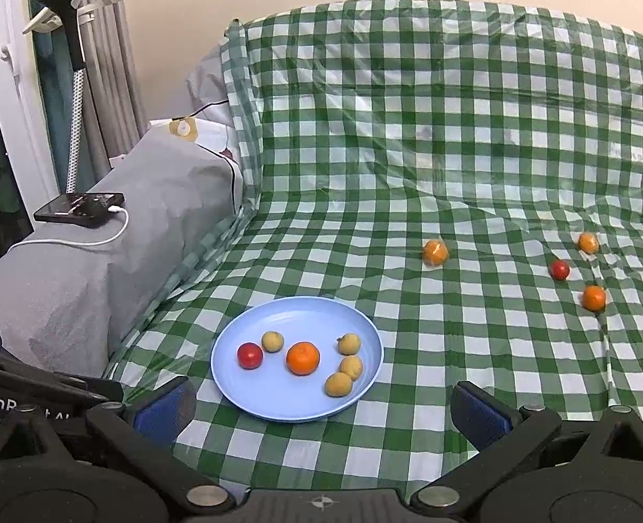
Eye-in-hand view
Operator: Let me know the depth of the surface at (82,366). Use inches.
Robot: 15.0 in
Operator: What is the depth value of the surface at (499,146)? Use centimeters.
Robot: 69.4 cm
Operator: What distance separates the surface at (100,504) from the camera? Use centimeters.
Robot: 4.6 cm
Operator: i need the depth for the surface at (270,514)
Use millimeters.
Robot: 50 mm
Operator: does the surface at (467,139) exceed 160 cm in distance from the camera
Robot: no
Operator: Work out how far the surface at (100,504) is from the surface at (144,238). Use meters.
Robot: 0.513 m
